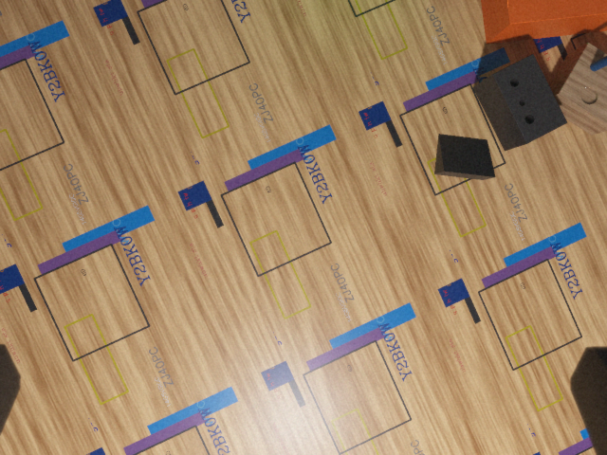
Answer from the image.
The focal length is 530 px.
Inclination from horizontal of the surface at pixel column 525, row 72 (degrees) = 0
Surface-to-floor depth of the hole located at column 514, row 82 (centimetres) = 1
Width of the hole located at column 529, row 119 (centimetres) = 1
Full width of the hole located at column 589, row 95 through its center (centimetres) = 2
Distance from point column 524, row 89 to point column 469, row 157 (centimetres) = 8
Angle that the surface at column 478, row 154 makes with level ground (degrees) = 36
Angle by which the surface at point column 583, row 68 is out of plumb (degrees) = 90
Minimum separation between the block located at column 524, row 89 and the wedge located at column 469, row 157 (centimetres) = 1
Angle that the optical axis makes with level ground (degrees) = 86
